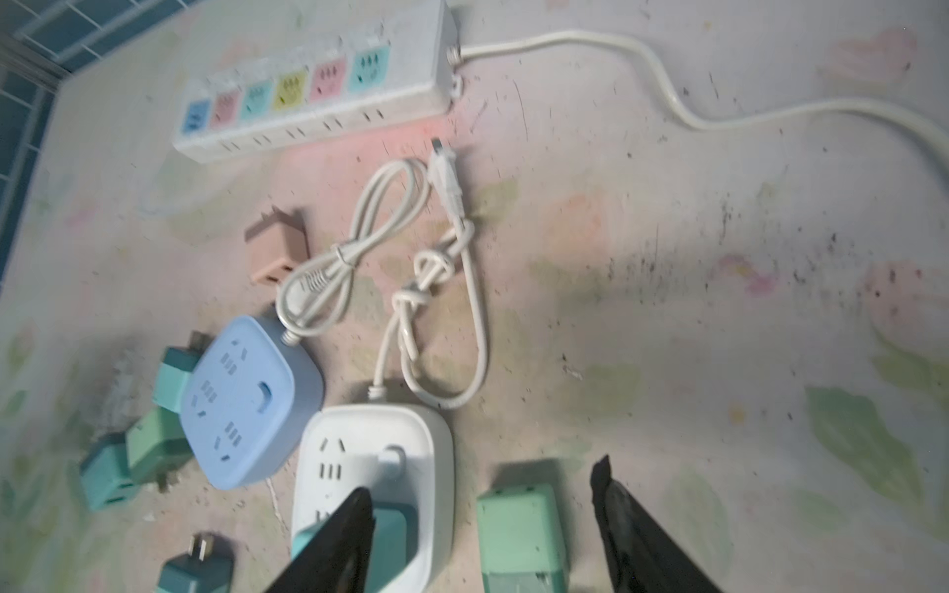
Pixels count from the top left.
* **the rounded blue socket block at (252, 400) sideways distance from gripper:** 6.6 inches to the left
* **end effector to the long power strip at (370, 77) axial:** 10.1 inches
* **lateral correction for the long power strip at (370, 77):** left
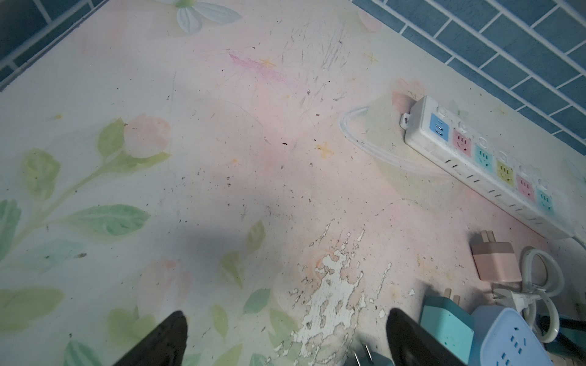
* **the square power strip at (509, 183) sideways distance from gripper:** 12.9 inches to the right
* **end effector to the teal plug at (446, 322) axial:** 2.5 inches
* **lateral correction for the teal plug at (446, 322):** right
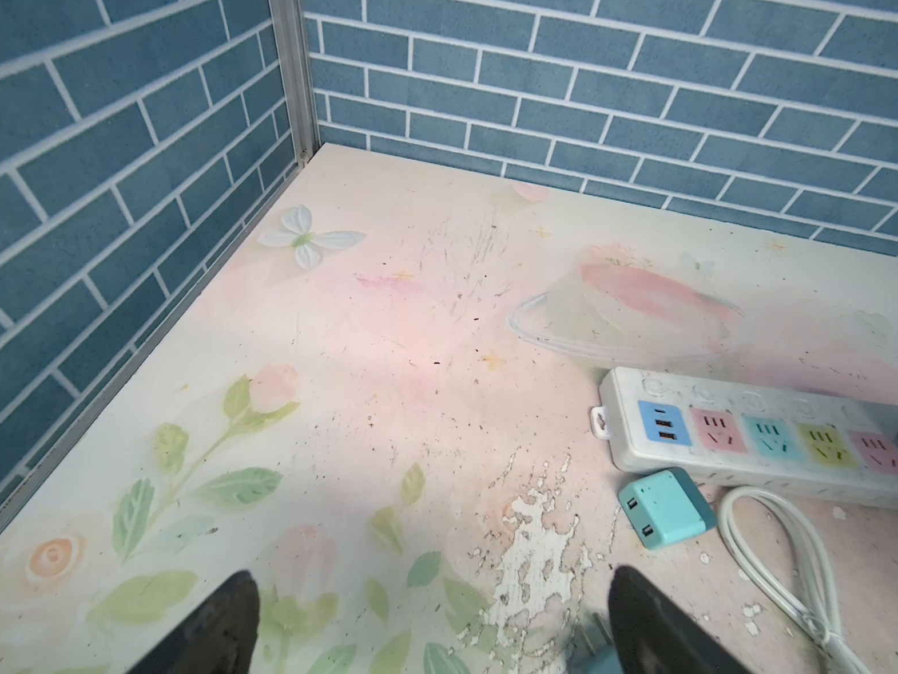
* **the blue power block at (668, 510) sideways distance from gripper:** 6.3 inches to the right
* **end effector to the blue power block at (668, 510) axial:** 4.9 inches
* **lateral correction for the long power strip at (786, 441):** right
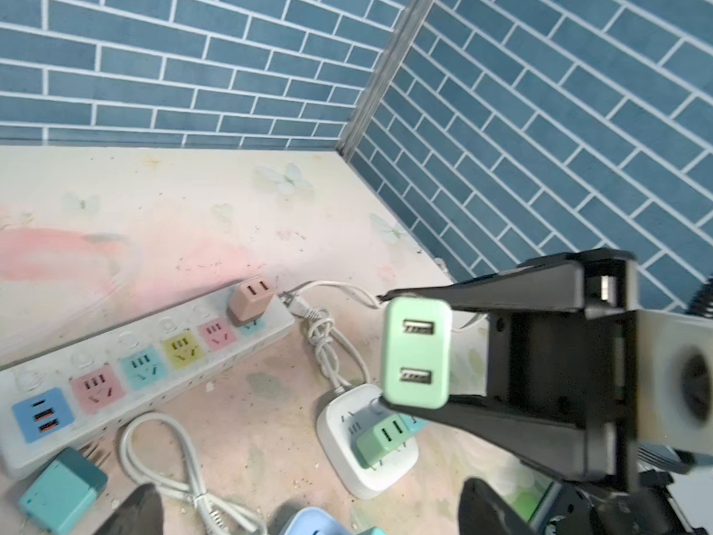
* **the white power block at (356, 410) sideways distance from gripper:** 2.0 inches to the right
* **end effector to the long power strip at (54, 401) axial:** 7.0 inches
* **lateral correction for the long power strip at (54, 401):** left
